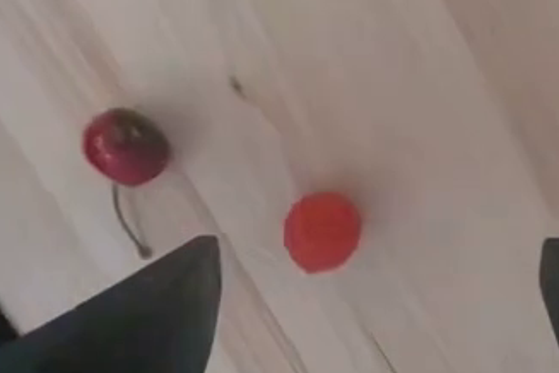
The fingertips would draw even with the small red fruit at (x=322, y=230) after a forward move of 5 cm.
